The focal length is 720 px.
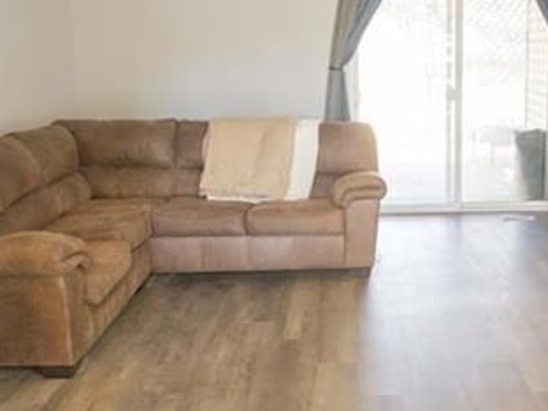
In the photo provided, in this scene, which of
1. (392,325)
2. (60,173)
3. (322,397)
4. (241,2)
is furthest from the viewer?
(241,2)

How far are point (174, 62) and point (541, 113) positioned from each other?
3.04 metres

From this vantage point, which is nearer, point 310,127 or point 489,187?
point 310,127

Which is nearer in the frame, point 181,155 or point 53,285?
point 53,285

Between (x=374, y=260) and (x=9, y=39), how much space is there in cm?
273

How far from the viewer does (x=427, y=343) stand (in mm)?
3367

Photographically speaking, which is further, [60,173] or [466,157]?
[466,157]

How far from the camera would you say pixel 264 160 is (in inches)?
187

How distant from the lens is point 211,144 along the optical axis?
491cm

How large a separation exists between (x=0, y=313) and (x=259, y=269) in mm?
1564

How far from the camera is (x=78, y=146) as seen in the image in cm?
503

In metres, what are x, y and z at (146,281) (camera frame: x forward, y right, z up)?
(4.46, -0.74, -0.45)

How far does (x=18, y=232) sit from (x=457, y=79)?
3.59 m

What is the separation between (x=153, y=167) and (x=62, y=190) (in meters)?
0.65

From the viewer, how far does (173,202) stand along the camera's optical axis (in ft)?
15.3

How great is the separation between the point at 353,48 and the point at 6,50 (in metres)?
2.46

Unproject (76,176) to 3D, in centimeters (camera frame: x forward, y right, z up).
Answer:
(487, -125, 20)

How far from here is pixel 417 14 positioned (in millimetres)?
5636

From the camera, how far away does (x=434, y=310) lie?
3.78 meters

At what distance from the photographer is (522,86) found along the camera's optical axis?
568 centimetres

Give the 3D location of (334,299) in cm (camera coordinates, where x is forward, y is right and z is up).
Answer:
(403, 34, -52)

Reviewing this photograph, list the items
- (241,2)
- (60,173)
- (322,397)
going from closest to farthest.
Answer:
1. (322,397)
2. (60,173)
3. (241,2)

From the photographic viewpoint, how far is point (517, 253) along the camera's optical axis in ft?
15.3
